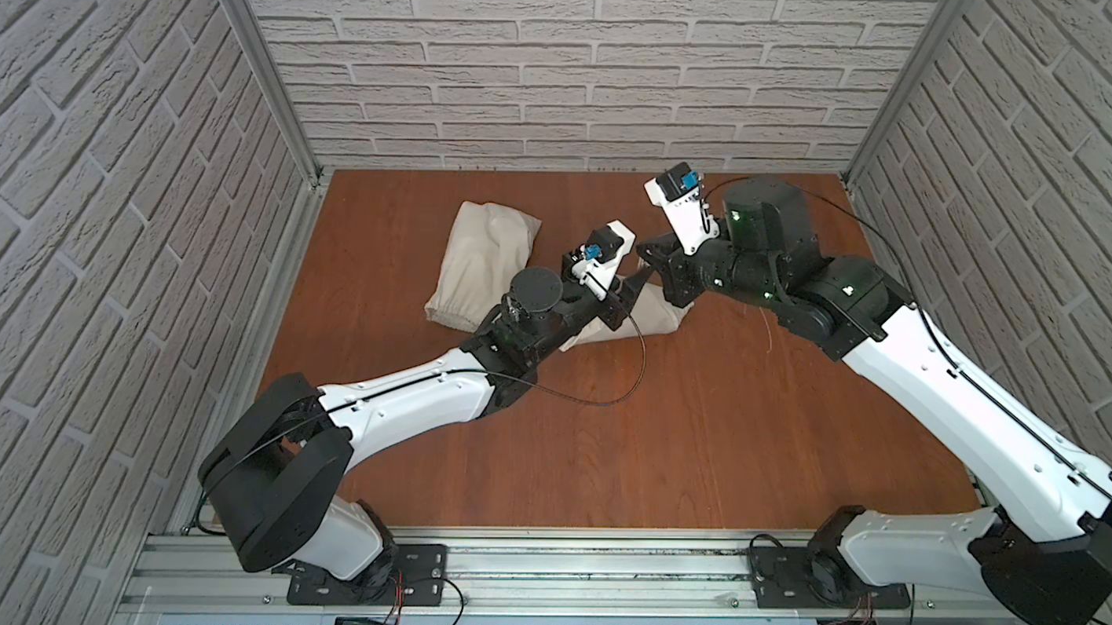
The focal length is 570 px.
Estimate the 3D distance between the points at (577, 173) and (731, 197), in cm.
72.8
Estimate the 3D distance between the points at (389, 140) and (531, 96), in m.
0.325
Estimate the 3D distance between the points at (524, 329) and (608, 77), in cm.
64.6
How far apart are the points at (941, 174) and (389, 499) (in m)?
1.048
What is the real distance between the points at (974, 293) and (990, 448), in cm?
60.9
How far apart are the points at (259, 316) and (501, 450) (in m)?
0.536
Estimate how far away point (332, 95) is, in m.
1.114
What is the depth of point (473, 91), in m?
1.109
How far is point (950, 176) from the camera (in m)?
0.969
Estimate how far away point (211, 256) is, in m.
0.911
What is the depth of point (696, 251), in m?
0.606
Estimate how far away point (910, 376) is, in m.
0.446
